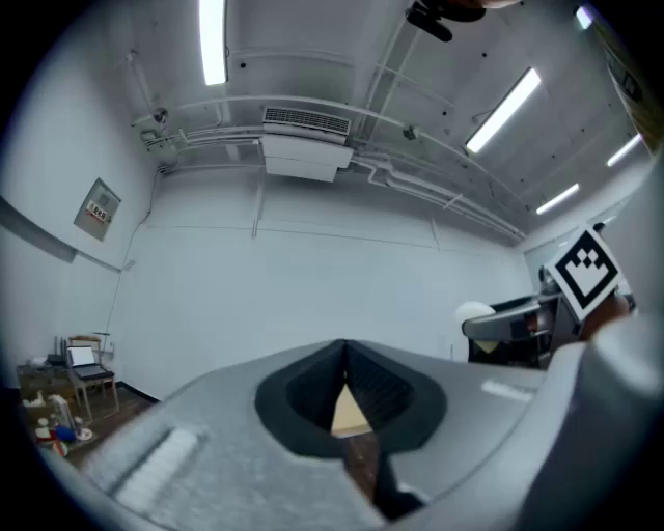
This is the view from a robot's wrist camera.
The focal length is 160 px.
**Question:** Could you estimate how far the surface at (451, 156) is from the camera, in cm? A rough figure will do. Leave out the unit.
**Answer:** 173

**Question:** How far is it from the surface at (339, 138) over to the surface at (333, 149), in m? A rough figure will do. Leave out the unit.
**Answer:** 0.13

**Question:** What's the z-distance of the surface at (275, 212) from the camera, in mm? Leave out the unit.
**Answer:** 1702

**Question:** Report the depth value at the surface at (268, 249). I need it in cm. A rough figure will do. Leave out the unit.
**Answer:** 154

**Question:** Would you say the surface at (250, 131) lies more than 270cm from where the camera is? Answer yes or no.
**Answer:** no

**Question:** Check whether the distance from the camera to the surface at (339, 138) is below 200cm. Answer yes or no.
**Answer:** yes

